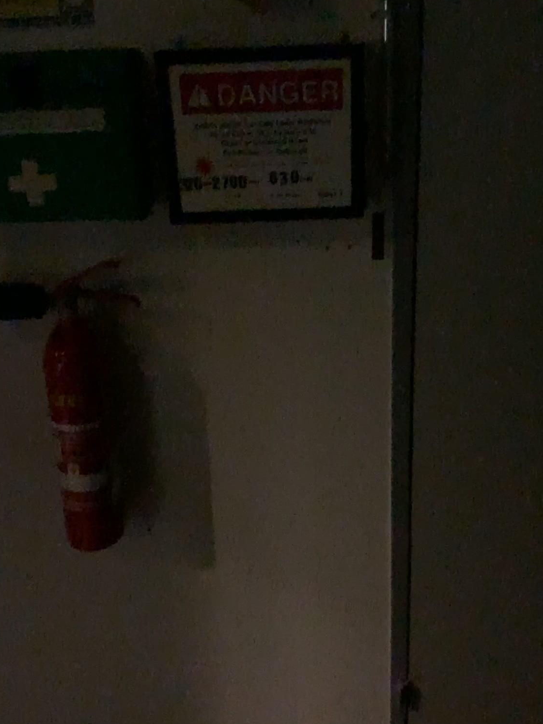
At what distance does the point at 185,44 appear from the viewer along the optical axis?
3.78ft

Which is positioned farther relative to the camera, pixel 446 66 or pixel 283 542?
pixel 283 542

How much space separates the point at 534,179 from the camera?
1.23 metres

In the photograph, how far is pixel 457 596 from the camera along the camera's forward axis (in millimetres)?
1569

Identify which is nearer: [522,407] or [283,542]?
[522,407]

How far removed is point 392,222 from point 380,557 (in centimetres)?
68

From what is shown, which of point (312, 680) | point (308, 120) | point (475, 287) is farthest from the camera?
point (312, 680)

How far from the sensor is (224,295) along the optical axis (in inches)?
52.6

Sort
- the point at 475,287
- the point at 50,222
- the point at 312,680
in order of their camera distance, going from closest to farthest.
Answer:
the point at 50,222 < the point at 475,287 < the point at 312,680

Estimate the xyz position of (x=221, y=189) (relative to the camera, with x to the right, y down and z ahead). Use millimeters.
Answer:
(-78, -268, 1193)

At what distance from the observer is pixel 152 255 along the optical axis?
4.30 feet

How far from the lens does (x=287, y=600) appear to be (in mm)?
1595

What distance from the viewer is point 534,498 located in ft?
4.83

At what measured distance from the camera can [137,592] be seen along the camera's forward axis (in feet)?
5.25

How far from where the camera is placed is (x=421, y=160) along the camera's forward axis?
1.23m

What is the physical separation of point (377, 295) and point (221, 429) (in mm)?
385

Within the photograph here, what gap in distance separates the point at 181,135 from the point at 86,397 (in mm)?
464

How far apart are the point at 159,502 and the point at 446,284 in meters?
0.68

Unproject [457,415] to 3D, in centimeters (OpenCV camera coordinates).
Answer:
(34, 10, 140)

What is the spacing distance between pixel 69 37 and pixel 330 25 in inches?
15.8

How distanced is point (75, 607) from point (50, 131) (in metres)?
0.97

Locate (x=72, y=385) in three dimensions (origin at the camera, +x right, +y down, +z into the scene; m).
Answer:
(-0.33, 0.04, 1.30)
